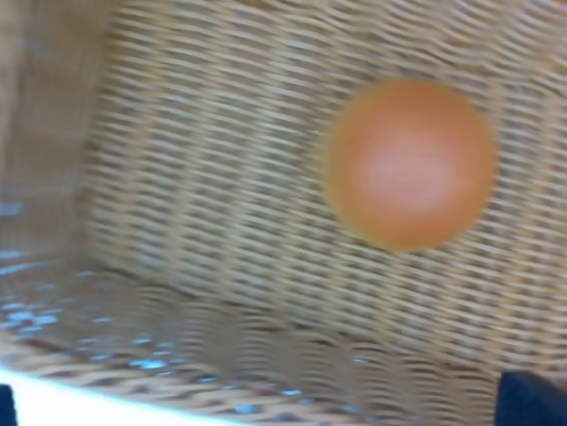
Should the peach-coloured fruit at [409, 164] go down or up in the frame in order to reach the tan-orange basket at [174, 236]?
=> down
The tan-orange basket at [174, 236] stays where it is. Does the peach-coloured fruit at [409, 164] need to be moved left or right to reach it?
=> left
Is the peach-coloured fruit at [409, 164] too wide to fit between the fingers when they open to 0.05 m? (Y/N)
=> Y
